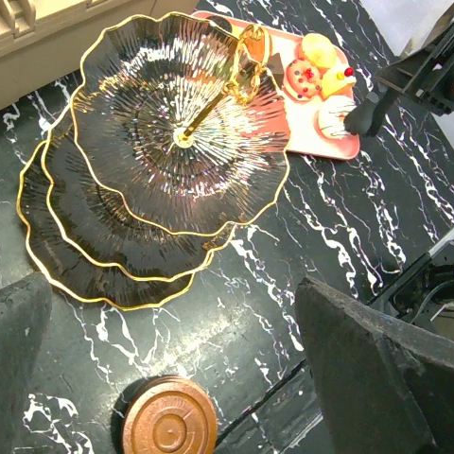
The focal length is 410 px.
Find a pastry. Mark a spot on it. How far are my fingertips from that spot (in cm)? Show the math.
Where the fingertips would meet: pixel (171, 279), depth ≈ 14.9 cm
Pastry: pixel (317, 49), depth ≈ 67.1 cm
Ahead = object depth − fingertip depth = 67.1 − 14.9 = 52.2 cm
Right of the fingertips ≈ 23.3 cm
Down from the fingertips ≈ -31.7 cm
Straight-line distance = √(ahead² + right² + down²) = √(52.2² + 23.3² + (-31.7)²) = 65.4 cm
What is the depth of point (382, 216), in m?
0.685
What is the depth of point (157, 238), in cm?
37.4
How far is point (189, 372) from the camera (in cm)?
51.2
